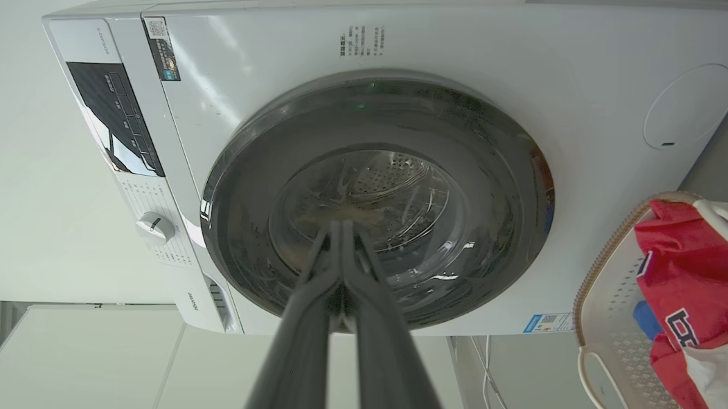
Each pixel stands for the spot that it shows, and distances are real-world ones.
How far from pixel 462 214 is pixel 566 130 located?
171 millimetres

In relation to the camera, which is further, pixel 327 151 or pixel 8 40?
pixel 8 40

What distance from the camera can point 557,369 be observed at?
2.829ft

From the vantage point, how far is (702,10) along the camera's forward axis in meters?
0.37

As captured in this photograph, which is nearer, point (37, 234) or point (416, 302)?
point (416, 302)

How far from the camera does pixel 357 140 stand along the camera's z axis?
39.5 centimetres

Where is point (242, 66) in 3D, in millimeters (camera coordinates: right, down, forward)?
(-133, -151, 365)

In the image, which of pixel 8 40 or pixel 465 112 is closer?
pixel 465 112

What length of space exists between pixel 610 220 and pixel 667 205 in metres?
0.15

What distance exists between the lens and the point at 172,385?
133.9cm

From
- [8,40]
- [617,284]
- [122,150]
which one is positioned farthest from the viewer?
[8,40]

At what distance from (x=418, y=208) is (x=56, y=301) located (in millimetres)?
1913

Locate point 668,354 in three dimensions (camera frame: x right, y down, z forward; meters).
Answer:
(0.377, 0.186, 0.431)

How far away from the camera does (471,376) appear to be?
1.36 metres

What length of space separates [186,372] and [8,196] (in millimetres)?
962

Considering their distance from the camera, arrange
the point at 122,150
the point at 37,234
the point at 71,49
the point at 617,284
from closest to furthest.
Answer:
the point at 71,49 < the point at 122,150 < the point at 617,284 < the point at 37,234

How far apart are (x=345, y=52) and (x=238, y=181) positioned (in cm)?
19.4

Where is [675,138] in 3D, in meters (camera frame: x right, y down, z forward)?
(0.404, -0.086, 0.463)

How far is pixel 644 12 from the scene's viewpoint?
36.4 cm

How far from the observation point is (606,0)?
0.36 metres

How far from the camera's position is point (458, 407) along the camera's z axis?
4.111ft

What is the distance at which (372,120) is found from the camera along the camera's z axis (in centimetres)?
36.9

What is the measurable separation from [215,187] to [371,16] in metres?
0.26
